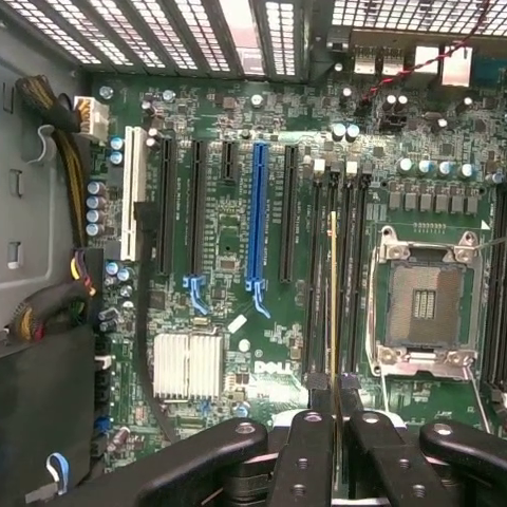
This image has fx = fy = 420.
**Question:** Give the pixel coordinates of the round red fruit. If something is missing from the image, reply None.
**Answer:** None

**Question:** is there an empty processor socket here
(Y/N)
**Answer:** Y

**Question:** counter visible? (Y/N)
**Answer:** N

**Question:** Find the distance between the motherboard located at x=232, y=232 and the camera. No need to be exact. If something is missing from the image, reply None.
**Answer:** 28 centimetres

